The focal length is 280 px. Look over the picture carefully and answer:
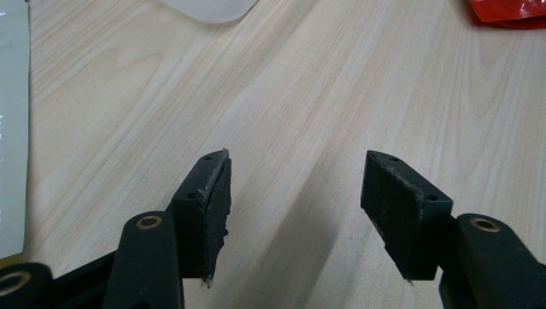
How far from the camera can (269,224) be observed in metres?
0.119

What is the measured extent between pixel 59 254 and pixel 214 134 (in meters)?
0.077

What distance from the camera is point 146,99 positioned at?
13.6cm

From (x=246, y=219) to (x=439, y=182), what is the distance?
95 millimetres

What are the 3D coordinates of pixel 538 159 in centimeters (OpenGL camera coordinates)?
(14.1, -0.2, -14.7)

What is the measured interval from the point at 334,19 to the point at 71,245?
0.583ft

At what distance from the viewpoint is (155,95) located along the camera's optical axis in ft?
0.451

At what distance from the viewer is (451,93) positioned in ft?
0.521

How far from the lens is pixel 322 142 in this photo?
0.137 m

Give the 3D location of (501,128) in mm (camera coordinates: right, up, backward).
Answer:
(126, 15, -153)

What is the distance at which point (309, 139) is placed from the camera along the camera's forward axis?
0.450 feet

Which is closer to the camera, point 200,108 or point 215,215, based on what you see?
point 215,215

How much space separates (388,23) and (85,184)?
0.189 metres

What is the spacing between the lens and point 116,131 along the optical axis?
0.128 meters

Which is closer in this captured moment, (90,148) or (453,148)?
(90,148)

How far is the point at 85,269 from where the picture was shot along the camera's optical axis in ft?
0.201

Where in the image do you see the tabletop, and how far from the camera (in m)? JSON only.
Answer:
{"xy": [309, 90], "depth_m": 0.149}
